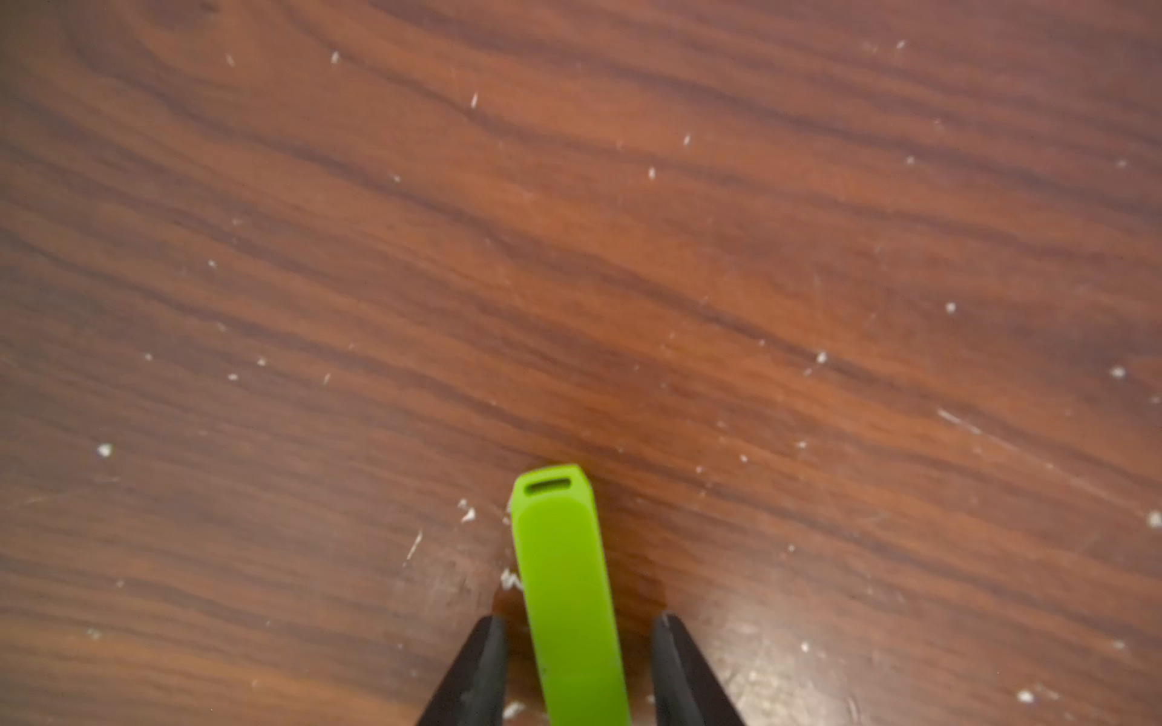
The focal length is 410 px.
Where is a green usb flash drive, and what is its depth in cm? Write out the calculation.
Position in the image: (554, 512)
Edges: (526, 607), (610, 592)
Size in the image = √((610 - 526)² + (607 - 592)²) = 85 px
Physical size ≈ 1.7 cm
Distance = focal length × physical size / size in the image = 410 × 1.7 / 85 = 8.2 cm
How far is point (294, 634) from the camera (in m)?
0.092
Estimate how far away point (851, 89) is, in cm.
8.6
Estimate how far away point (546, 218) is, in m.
0.088
